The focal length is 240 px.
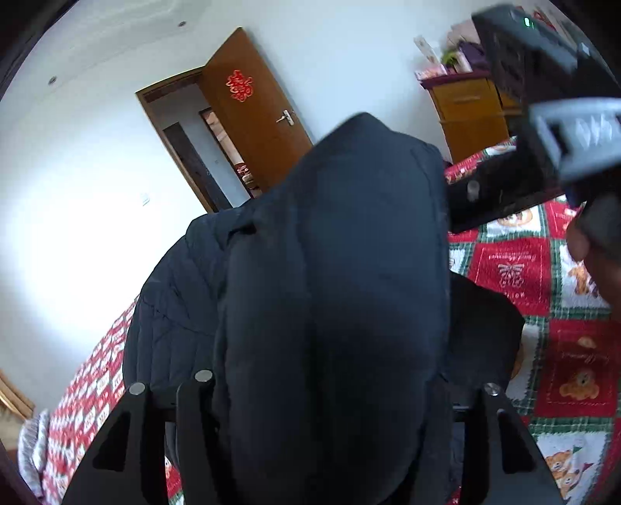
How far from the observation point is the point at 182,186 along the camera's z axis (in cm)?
179.0

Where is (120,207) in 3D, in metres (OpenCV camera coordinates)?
(-1.540, -0.471, 1.400)

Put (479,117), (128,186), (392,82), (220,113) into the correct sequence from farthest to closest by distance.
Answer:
1. (220,113)
2. (128,186)
3. (392,82)
4. (479,117)

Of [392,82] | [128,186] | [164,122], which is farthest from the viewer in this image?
[164,122]

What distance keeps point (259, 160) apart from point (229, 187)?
1648 mm

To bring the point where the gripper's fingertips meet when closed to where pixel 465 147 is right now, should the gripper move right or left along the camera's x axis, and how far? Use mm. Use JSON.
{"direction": "right", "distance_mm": 630}

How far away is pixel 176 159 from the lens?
1.69 metres

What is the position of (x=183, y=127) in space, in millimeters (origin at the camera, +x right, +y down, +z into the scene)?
(-2034, -2152, 2847)

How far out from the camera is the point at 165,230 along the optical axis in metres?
1.72

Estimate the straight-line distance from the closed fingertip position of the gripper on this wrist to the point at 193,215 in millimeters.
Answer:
2126

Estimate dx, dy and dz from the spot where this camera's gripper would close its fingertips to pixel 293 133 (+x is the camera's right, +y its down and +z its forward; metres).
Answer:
(-0.168, -1.138, 1.632)

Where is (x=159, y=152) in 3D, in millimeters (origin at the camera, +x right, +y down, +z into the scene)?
(-1328, -979, 1565)

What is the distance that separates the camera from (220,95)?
5.818 feet

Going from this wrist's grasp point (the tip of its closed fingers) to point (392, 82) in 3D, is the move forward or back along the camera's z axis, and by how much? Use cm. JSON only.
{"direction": "forward", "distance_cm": 97.8}

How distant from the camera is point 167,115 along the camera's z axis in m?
2.59

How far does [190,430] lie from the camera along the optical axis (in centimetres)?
5.1

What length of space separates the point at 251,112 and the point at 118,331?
1.99 metres

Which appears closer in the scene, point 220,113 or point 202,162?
point 220,113

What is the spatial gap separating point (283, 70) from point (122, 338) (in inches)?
79.43

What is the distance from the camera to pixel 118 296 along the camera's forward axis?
4.647ft

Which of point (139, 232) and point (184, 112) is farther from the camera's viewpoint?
point (184, 112)

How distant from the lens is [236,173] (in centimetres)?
364.2

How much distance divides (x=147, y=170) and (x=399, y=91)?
6.537 ft

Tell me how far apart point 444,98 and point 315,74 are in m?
1.10

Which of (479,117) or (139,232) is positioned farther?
(139,232)

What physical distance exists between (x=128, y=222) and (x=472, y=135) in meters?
2.27

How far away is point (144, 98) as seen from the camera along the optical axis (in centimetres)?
134.8
